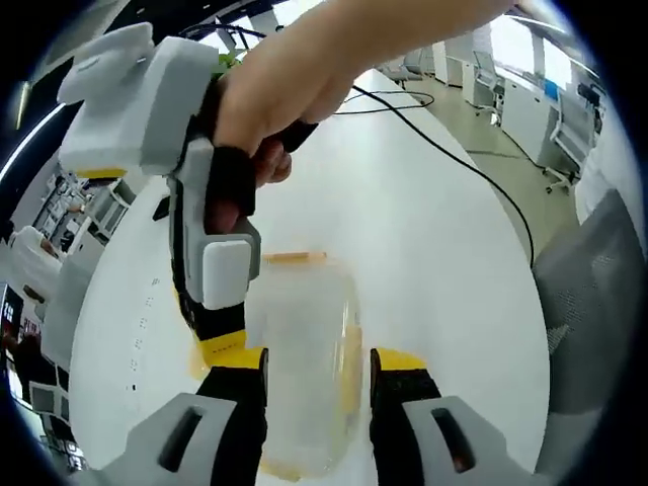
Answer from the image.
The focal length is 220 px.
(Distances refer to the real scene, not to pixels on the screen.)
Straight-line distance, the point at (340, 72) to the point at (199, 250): 10 cm.
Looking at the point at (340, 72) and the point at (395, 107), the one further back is the point at (395, 107).
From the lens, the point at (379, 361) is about 9 cm away.
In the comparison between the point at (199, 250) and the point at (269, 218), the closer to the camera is the point at (199, 250).
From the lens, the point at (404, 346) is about 18 cm away.
